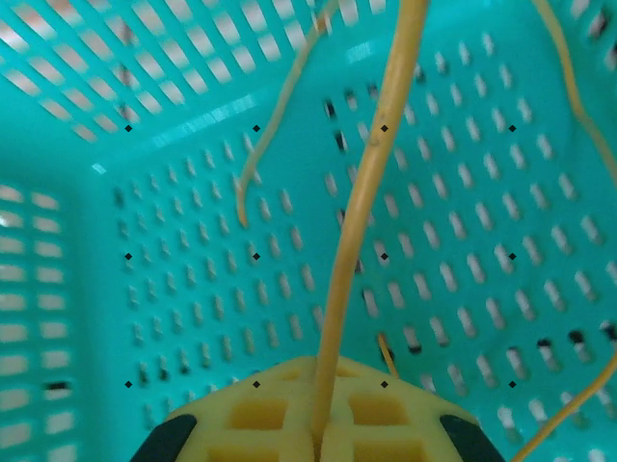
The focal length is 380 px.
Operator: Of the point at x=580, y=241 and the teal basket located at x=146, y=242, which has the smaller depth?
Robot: the point at x=580, y=241
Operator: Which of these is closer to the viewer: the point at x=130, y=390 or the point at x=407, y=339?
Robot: the point at x=407, y=339
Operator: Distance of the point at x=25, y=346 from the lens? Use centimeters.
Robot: 13.1 centimeters
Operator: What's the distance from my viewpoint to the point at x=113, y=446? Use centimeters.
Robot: 13.9 centimeters
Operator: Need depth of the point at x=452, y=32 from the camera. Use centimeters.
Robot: 14.6 centimeters
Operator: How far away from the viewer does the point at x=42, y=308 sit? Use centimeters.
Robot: 13.9 centimeters
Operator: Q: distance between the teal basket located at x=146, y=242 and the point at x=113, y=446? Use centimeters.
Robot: 7.8 centimeters
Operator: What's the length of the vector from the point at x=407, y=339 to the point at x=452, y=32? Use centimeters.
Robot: 11.7 centimeters
